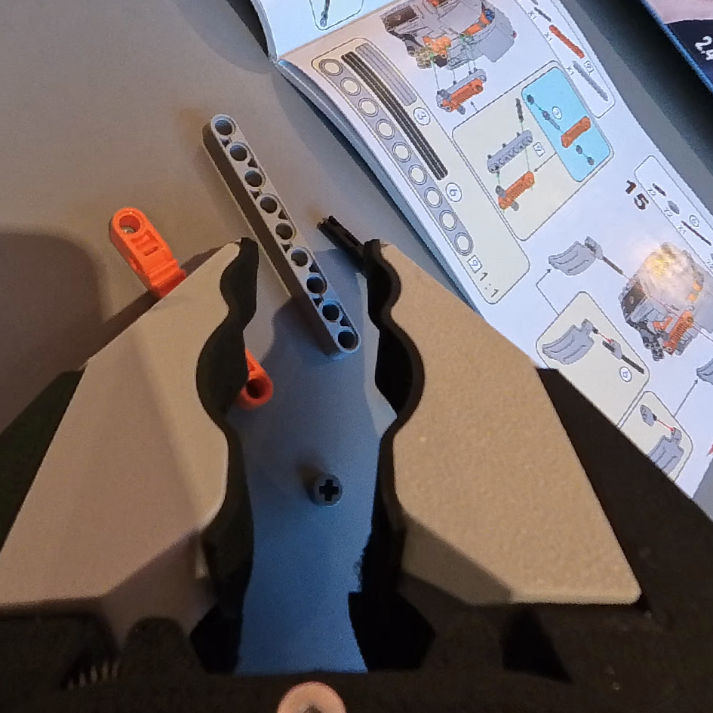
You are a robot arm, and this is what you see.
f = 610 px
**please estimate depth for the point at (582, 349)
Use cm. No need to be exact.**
20 cm.

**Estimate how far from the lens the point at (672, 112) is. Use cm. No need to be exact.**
26 cm.

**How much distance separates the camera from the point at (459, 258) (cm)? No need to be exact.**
18 cm.

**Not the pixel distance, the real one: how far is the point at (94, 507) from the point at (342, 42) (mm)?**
159 mm.

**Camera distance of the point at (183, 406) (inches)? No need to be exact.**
3 in.

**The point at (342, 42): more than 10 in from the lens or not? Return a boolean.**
False

